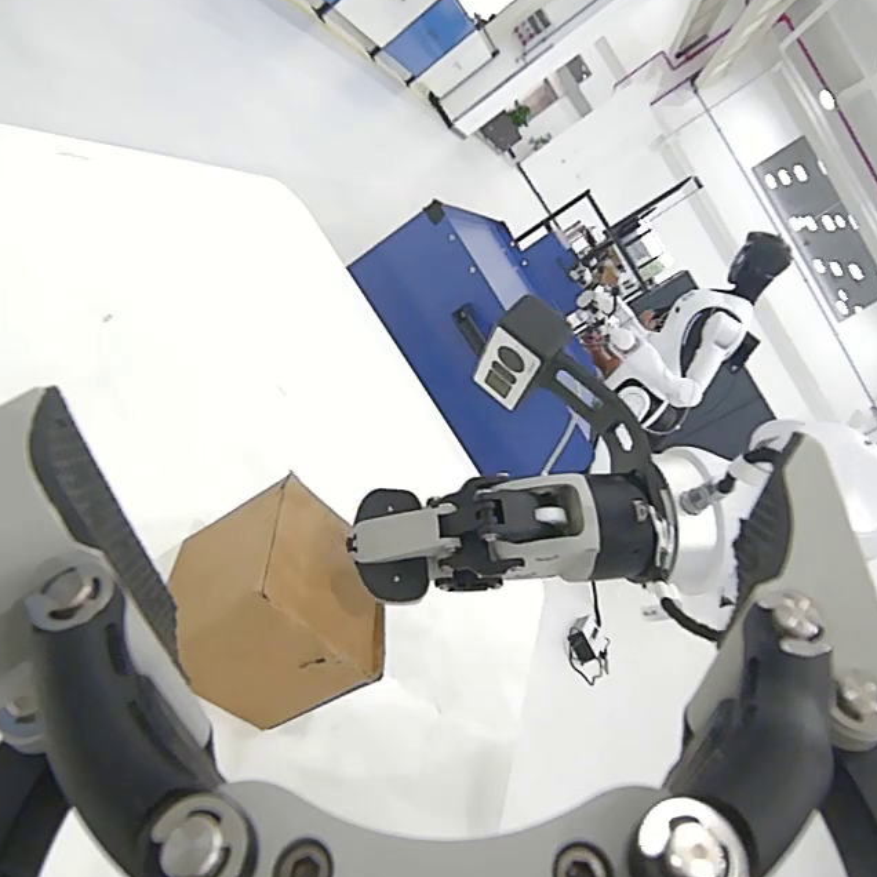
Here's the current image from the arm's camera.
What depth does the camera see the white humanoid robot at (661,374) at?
94.9 inches or so.
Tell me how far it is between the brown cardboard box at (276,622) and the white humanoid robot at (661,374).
I'd say 90.8 inches.
